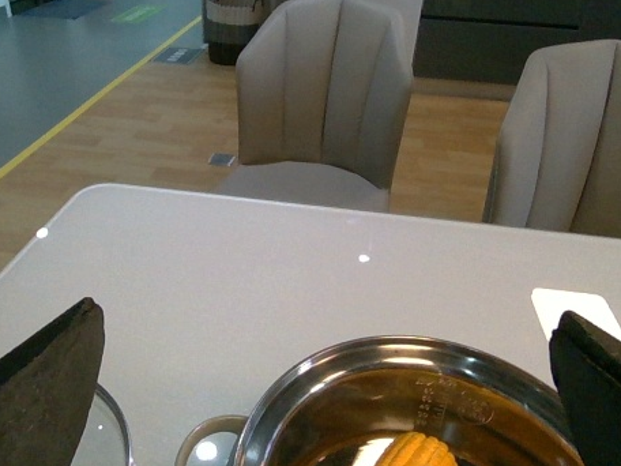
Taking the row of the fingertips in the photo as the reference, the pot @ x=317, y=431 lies below it.
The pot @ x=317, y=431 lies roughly 30.0 cm from the fingertips.
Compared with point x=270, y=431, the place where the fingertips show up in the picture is higher.
